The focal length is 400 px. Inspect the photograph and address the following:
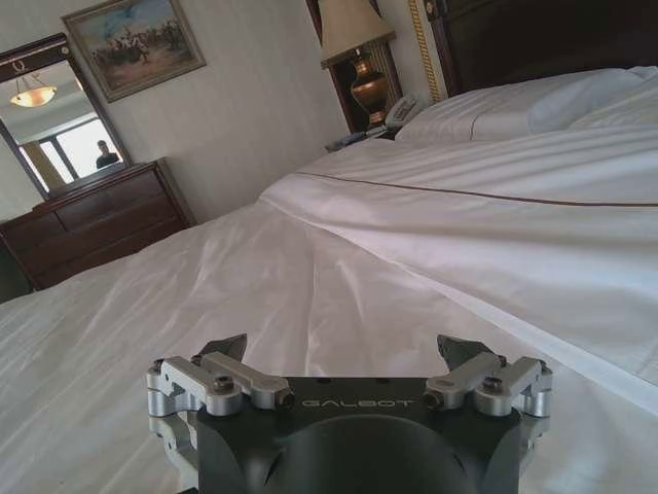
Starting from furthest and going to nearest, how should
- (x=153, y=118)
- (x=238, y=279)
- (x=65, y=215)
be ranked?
(x=153, y=118), (x=65, y=215), (x=238, y=279)

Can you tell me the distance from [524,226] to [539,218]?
1.8 centimetres

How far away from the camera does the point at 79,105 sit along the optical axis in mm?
2957

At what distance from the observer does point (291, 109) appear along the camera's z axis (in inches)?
134.11

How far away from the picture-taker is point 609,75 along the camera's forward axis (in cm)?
107.4

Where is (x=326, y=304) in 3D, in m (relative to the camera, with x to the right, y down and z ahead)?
(0.003, 0.085, 0.636)

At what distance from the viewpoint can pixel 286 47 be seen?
10.726ft

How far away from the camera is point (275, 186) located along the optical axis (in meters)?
1.480

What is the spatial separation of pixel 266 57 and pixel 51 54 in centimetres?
152.7

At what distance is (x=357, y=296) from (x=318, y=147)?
3081 mm

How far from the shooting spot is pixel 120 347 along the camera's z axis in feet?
2.436

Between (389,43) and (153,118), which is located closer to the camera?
(389,43)

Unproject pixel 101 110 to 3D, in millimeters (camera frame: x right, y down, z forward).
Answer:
(-1679, -1049, 3004)

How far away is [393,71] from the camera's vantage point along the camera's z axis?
93.69 inches

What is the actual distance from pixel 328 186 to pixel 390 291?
471mm

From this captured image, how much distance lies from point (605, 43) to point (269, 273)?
1143 mm

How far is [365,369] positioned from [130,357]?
452 millimetres

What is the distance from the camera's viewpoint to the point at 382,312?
0.562m

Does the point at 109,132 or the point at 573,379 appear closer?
the point at 573,379

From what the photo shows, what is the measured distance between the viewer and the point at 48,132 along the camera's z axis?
2.951m

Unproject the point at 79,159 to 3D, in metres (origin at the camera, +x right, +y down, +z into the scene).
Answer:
(-1.874, -0.698, 3.058)

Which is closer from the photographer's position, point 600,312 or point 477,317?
point 600,312

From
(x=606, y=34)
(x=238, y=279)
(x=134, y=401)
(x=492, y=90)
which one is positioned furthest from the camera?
(x=492, y=90)
